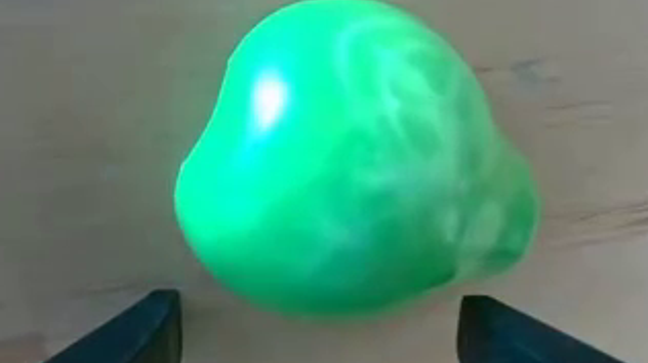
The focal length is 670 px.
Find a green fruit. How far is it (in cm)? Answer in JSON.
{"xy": [357, 195], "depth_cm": 8.1}
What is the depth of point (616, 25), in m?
0.11
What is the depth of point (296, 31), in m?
0.08
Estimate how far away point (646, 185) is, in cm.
12.3
